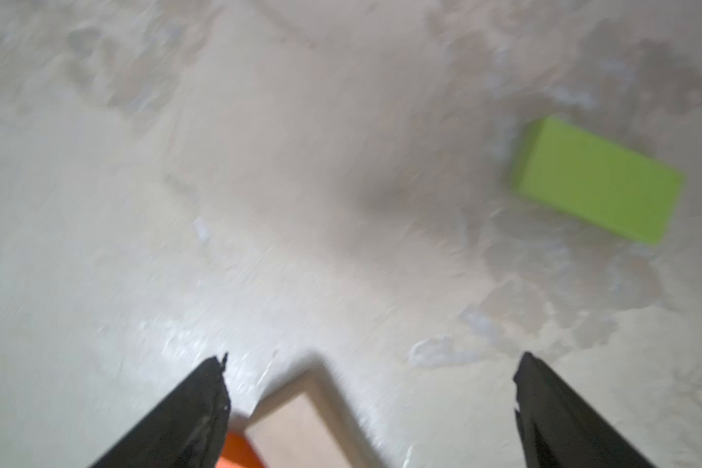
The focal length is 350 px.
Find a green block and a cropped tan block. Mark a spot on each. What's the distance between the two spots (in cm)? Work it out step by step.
Green block: pixel (597, 179), depth ~ 13.6 cm
Cropped tan block: pixel (312, 436), depth ~ 14.7 cm
Difference across the image ~ 15.3 cm
Depth difference = 14.7 - 13.6 = 1.1 cm
Distance = sqrt(difference across the image**2 + depth difference**2) = sqrt(15.3**2 + 1.1**2) = 15.3 cm
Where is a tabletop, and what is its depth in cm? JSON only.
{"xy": [258, 153], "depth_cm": 15.0}
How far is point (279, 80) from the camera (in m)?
0.15
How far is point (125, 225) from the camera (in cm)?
15.1
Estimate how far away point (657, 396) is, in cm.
15.6
